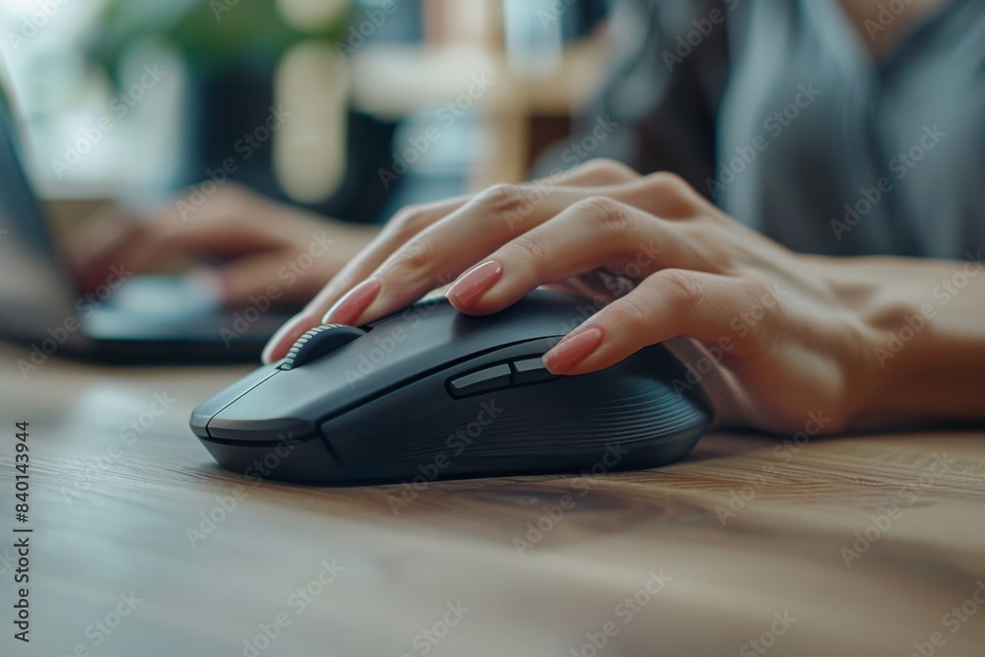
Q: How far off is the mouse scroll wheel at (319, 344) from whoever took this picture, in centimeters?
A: 26.7 cm
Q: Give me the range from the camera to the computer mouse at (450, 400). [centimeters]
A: 25.6 cm
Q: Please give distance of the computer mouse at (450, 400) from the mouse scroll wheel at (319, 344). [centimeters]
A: 3.3 cm
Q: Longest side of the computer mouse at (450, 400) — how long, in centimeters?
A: 10.6 cm
